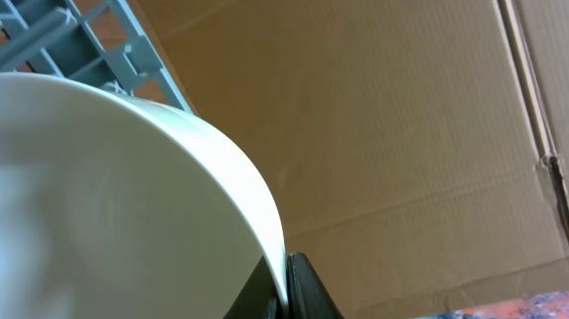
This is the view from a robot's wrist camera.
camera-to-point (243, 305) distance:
6.4 centimeters
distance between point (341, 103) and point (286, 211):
20.2 centimeters
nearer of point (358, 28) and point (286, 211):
point (358, 28)
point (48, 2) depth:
25.3 centimeters
